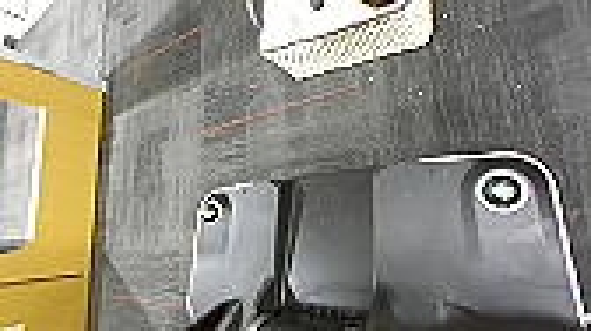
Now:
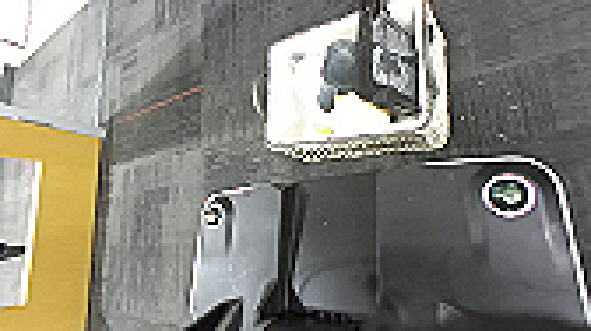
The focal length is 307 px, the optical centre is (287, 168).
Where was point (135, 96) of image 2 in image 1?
[135, 47]
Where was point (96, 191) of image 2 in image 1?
[99, 142]
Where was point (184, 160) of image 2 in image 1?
[184, 98]
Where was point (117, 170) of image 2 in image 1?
[119, 119]
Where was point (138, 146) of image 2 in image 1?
[139, 93]
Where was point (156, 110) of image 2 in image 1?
[156, 57]
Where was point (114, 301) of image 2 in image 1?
[118, 240]
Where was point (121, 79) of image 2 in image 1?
[121, 33]
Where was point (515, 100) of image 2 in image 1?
out of view
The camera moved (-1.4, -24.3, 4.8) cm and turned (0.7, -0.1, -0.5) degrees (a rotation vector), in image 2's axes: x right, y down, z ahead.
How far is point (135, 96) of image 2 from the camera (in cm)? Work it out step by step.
In image 1: (135, 47)
Lens distortion: small
Corrected for the turn = (135, 47) rotated by (-0.7, 0.1, 0.5) degrees = (137, 50)
Disparity in y = 50 - 96 = -46 px
Pixels from centre = 50 - 168 = -118 px
Depth = (focal length * move down - pixels from centre * move ahead) / disparity = (307 * (-24.3) - (-118) * 4.8) / (-46) = (-7460.1 - (-566.4)) / (-46) = -6893.7 / (-46) = 149.9 cm
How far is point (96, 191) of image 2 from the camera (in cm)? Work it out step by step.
In image 1: (99, 142)
Lens distortion: small
Corrected for the turn = (99, 142) rotated by (-0.7, 0.1, 0.5) degrees = (100, 144)
Disparity in y = 144 - 191 = -47 px
Pixels from centre = 144 - 168 = -24 px
Depth = (focal length * move down - pixels from centre * move ahead) / disparity = (307 * (-24.3) - (-24) * 4.8) / (-47) = (-7460.1 - (-115.2)) / (-47) = -7344.9 / (-47) = 156.3 cm
